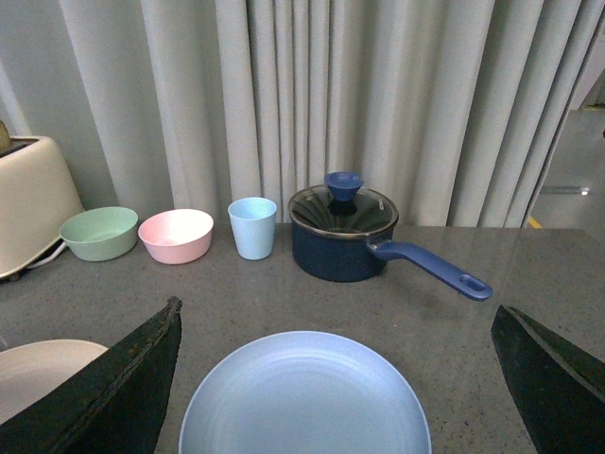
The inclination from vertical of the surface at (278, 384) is 83°.
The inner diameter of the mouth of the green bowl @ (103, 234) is 0.108 m.
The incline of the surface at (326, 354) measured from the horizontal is 41°.
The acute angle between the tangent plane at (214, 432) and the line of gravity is 60°.
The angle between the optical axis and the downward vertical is 61°.
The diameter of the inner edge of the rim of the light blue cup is 0.071 m.
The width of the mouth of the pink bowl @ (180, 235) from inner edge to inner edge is 0.111 m.
